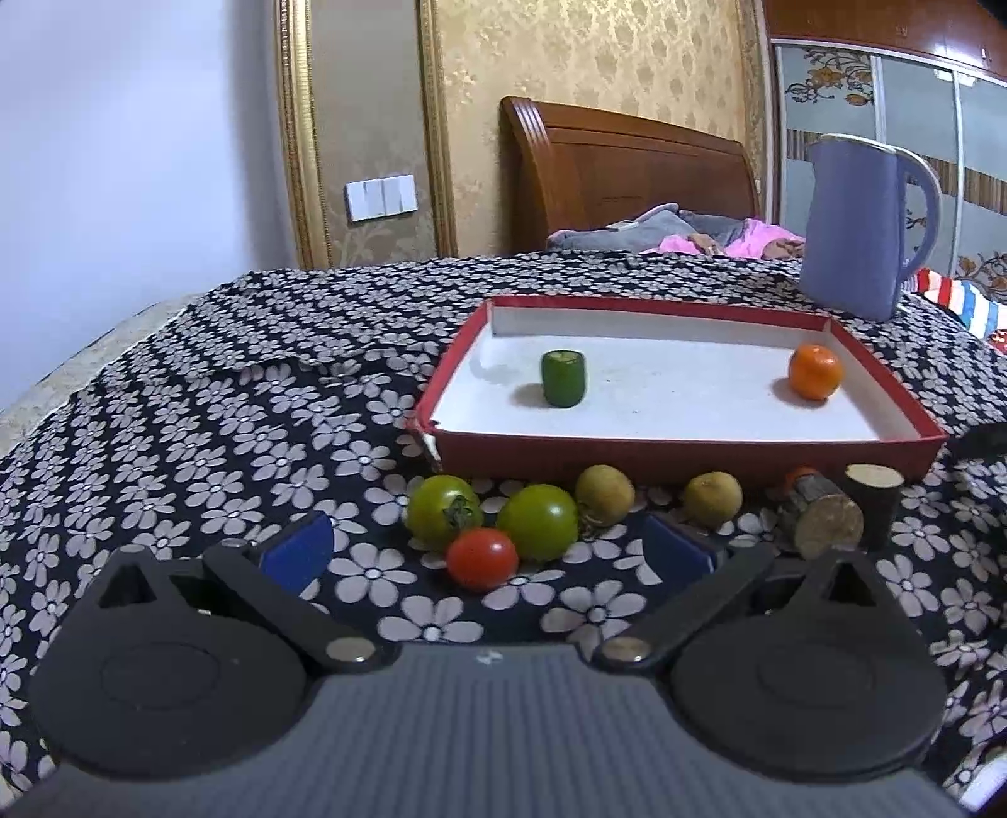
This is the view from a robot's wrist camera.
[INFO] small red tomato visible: yes
